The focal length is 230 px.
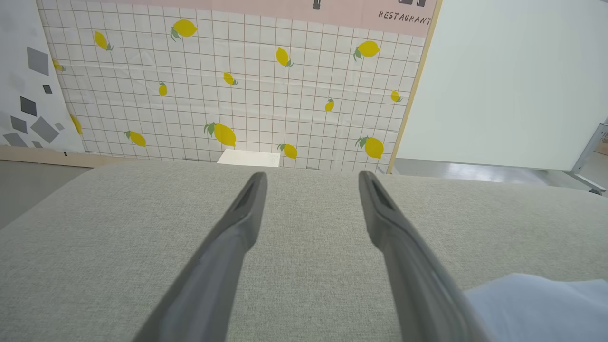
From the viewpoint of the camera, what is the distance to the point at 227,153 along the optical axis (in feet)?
3.005

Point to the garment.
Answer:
[536, 309]

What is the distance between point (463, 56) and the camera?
93.3 centimetres

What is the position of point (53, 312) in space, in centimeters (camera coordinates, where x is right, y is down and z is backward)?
(-20.5, 12.3, -17.3)

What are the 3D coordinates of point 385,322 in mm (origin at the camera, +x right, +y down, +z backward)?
(68, 134, -191)

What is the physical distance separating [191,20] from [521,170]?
1.703 meters

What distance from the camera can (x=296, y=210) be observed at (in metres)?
0.306

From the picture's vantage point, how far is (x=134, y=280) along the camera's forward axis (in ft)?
0.671

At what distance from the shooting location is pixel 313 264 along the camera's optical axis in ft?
0.764

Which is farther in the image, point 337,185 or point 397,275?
point 337,185

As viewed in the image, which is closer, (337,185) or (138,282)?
(138,282)

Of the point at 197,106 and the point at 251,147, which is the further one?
the point at 251,147

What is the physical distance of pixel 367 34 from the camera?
747 mm

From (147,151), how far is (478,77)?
1434 millimetres

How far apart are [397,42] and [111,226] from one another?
870 millimetres

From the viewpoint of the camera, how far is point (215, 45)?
0.745m

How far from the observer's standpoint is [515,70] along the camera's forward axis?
0.964 meters

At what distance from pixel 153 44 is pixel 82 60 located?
0.268 m
